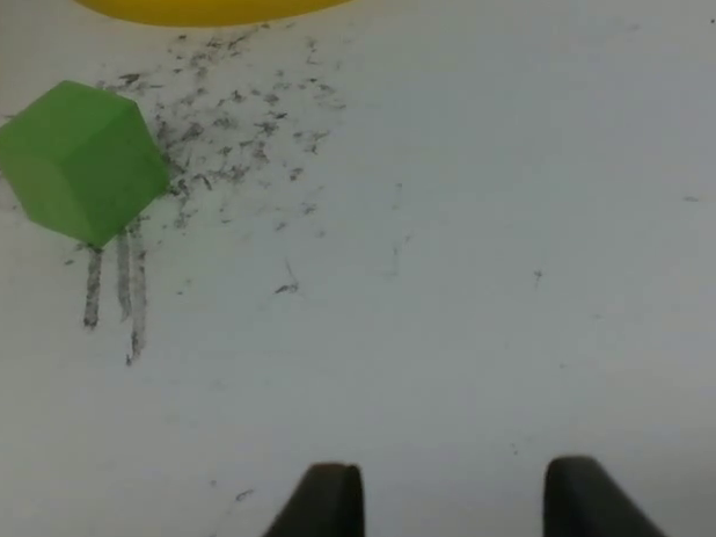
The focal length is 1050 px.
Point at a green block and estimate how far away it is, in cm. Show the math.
Pixel: (77, 153)
Edges: (36, 100), (129, 223)
Size in pixels = √((129 − 36)² + (223 − 100)²) = 154 px
Physical size ≈ 4.7 cm
Depth = focal length × physical size / size in pixels = 1050 × 4.7 / 154 = 32.0 cm
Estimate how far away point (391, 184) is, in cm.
33.0
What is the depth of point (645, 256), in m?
0.290
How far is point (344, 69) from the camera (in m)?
0.382
